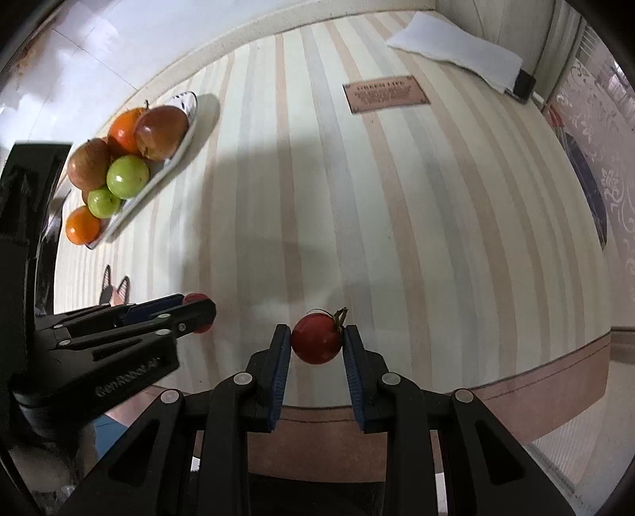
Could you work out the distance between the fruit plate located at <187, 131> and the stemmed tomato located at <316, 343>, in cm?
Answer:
roughly 24.6 cm
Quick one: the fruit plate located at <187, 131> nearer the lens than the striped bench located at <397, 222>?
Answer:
no
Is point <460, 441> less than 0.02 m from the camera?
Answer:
no
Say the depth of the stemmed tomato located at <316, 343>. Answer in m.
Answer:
roughly 0.111 m
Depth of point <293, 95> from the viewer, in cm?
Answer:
roughly 20.7 cm
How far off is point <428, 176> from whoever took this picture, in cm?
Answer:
roughly 15.9 cm
